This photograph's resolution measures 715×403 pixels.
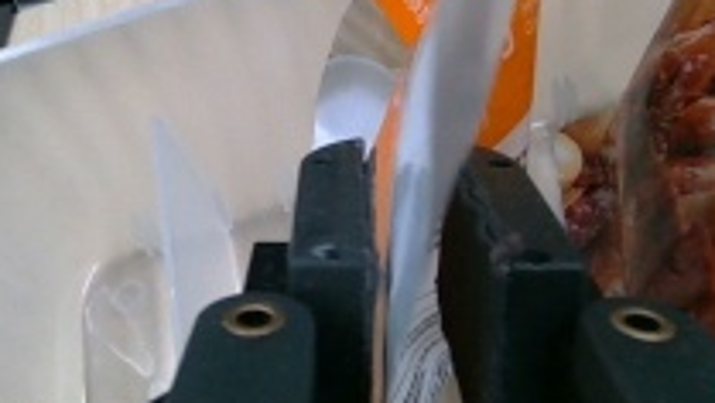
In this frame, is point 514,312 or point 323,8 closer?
point 514,312

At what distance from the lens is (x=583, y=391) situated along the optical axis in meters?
0.070

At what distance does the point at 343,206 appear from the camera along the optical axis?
0.086 meters

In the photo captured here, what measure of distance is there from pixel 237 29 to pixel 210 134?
4.1cm

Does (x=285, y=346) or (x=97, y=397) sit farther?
(x=97, y=397)

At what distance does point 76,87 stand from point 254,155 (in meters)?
0.062

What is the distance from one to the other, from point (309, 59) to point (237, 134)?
3.6 cm

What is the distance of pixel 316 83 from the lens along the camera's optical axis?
232mm

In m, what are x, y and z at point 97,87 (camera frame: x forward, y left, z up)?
(0.212, 0.076, 0.033)

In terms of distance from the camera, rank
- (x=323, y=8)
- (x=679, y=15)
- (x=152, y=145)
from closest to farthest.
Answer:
1. (x=679, y=15)
2. (x=323, y=8)
3. (x=152, y=145)

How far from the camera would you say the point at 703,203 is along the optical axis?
0.162m

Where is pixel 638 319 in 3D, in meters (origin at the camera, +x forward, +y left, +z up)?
(0.072, -0.026, -0.011)

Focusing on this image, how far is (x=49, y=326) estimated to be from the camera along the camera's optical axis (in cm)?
23.9

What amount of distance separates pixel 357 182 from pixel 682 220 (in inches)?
4.10

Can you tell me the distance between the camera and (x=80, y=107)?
0.706 feet

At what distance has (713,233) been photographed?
0.513 feet

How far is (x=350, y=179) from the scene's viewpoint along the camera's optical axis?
0.094m

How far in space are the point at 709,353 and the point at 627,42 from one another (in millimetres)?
200

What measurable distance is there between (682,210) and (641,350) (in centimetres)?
11.4

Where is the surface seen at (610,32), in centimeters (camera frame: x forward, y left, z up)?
(24.1, -8.2, 5.5)

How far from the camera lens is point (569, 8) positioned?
0.232 m

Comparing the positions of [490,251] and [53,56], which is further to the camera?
[53,56]

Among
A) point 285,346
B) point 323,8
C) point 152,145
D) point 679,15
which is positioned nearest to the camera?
point 285,346
